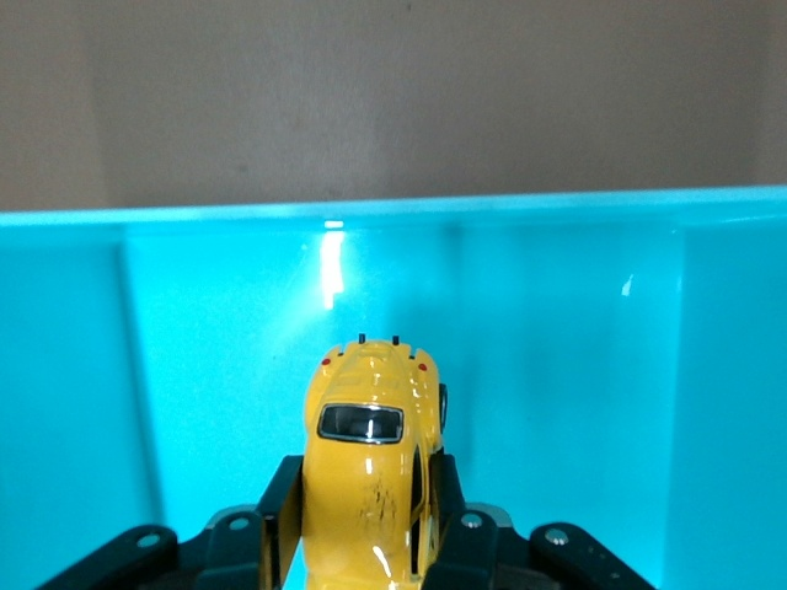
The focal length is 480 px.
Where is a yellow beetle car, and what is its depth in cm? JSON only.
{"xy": [375, 400], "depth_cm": 14.5}
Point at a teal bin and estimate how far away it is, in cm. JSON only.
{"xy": [603, 331], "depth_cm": 23.4}
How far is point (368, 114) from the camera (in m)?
0.225
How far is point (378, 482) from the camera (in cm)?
13.8
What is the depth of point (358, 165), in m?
0.228
